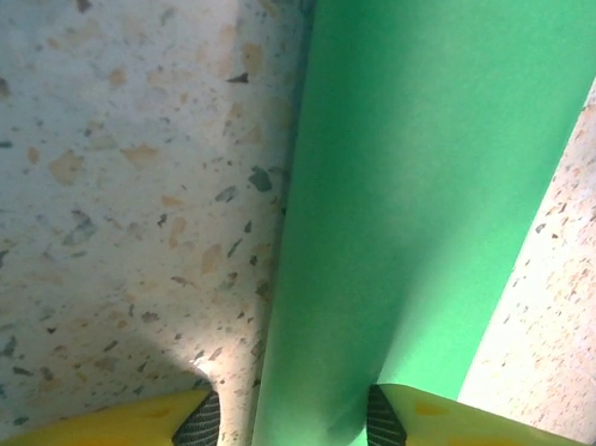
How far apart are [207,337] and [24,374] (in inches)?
1.14

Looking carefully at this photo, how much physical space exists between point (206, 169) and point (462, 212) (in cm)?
4.5

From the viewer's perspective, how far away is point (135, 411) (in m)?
0.074

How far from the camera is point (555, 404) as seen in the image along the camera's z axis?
0.240m

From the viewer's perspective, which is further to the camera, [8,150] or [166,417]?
[166,417]

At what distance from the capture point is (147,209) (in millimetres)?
64

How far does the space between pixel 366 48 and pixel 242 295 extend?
0.045 m

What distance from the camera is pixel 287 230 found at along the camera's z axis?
0.077 meters

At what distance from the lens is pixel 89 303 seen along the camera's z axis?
0.215ft

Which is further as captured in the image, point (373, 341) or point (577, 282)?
point (577, 282)

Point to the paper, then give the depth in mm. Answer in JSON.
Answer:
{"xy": [425, 163], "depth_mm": 73}

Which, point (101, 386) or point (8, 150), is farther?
point (101, 386)

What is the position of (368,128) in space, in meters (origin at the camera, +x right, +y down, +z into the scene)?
(0.010, -0.013, 0.067)

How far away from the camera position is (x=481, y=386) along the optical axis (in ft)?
0.553

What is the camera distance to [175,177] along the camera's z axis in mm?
64

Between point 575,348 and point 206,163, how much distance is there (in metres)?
0.210

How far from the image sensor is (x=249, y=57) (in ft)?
0.206

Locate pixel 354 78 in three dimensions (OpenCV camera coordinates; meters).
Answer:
(0.008, -0.020, 0.064)
